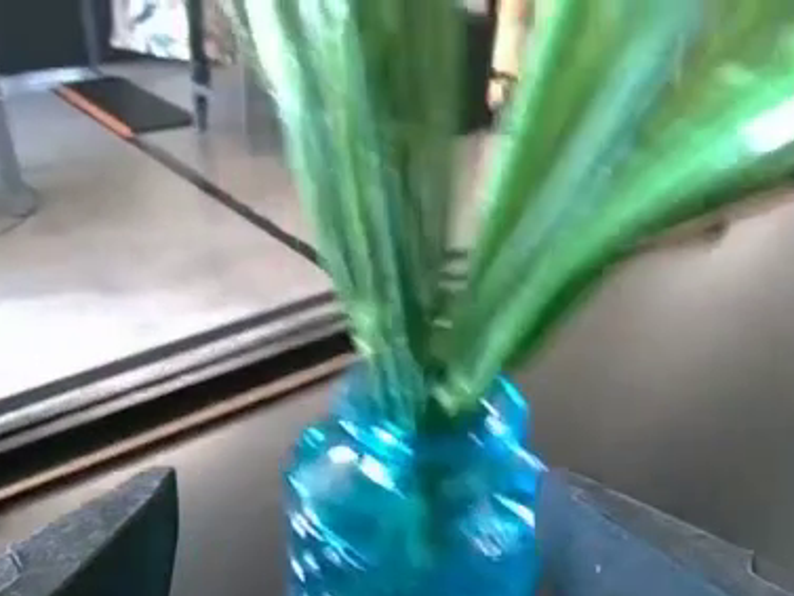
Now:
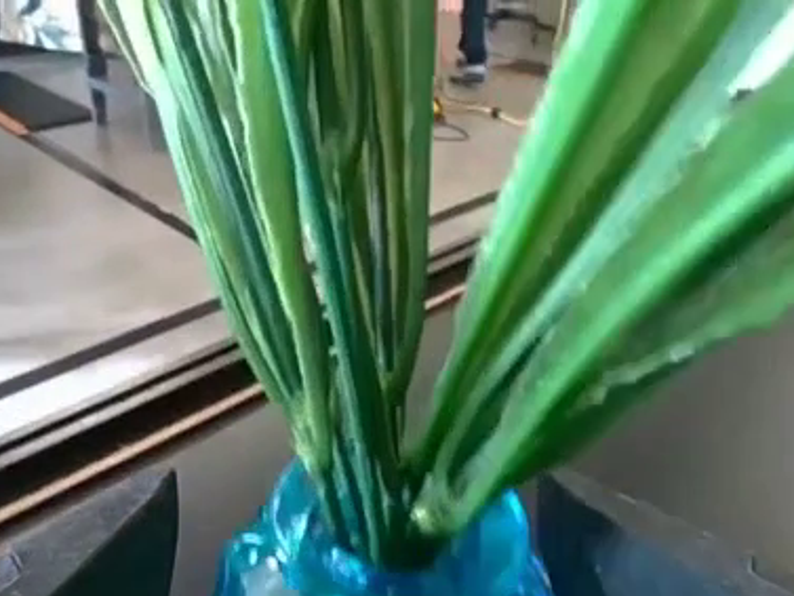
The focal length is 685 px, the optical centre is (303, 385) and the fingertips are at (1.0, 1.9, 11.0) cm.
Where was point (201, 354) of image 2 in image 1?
[274, 336]
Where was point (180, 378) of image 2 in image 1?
[257, 353]
